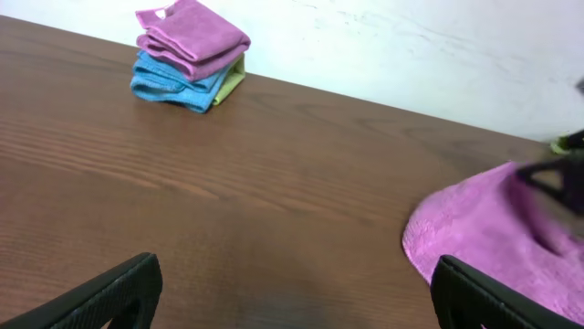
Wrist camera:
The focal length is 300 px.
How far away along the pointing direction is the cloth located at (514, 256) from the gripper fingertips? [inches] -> 7.7in.
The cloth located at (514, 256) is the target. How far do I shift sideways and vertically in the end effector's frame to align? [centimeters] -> Shift 26.2cm right and 17.8cm down.
